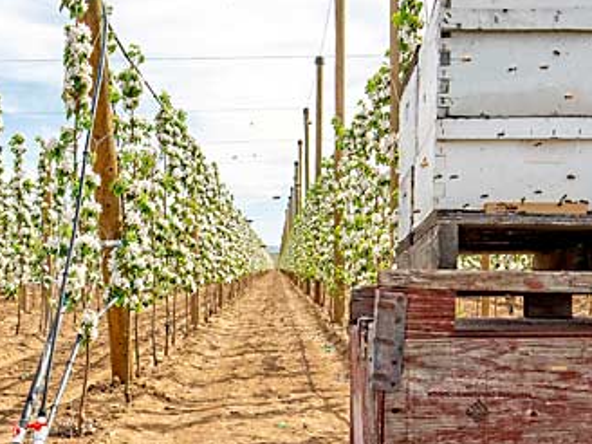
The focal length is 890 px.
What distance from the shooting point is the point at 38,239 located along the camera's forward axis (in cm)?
1144

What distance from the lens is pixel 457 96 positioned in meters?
3.37

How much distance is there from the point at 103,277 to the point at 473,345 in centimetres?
708

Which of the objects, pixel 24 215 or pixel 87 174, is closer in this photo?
pixel 87 174

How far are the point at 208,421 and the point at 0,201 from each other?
36.8 feet

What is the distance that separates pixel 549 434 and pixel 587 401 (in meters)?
0.17

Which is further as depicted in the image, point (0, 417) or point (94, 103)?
point (0, 417)

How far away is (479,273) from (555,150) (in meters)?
0.67

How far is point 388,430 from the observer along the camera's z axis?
302 centimetres

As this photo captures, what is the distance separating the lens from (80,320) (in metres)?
8.71

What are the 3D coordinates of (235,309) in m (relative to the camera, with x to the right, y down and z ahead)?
(-2.39, 3.38, 34.50)

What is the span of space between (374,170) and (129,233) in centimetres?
519

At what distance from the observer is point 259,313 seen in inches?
1269

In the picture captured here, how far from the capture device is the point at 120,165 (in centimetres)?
1052

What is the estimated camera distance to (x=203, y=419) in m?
10.3

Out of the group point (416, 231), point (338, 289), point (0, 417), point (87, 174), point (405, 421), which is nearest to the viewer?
point (405, 421)

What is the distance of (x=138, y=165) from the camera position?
1108 centimetres

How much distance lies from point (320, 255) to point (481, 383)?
21.5 meters

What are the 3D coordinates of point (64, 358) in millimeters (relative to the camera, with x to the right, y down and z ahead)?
(-4178, 2438, 15824)

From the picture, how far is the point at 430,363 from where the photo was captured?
3018mm

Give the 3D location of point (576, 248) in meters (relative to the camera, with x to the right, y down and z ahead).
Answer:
(1.43, 0.13, 4.60)

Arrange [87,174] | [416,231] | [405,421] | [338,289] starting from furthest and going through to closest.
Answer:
[338,289]
[87,174]
[416,231]
[405,421]
